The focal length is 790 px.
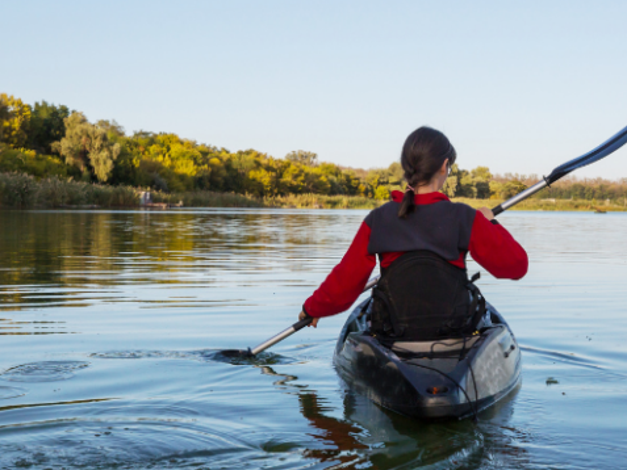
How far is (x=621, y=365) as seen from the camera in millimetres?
5823

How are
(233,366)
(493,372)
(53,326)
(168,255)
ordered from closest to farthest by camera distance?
(493,372)
(233,366)
(53,326)
(168,255)

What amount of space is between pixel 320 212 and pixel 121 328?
180 ft

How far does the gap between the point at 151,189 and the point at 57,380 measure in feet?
194

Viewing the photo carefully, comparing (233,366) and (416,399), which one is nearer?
(416,399)

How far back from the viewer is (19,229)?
2246cm

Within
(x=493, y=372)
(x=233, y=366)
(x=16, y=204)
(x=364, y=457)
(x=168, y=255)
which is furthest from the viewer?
(x=16, y=204)

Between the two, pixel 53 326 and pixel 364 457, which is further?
pixel 53 326

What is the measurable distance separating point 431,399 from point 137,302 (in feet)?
19.2

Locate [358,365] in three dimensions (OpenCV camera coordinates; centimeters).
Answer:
(26, 77, 462)

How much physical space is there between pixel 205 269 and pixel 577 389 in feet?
28.7

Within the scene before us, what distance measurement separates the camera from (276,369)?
5.84 meters

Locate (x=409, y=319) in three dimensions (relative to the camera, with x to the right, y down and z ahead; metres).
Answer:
(0.53, 0.46, 4.30)

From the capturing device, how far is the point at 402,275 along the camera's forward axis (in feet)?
13.8

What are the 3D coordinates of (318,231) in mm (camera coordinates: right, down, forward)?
(202, -100, 26995)

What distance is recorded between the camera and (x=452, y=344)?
14.0 feet

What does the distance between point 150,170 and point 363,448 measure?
229 feet

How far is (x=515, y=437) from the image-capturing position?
153 inches

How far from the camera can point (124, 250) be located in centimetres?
1677

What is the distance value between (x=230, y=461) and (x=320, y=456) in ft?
1.38

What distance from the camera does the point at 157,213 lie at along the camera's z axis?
148 ft

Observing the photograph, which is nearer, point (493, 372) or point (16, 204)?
point (493, 372)

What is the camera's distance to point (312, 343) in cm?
707
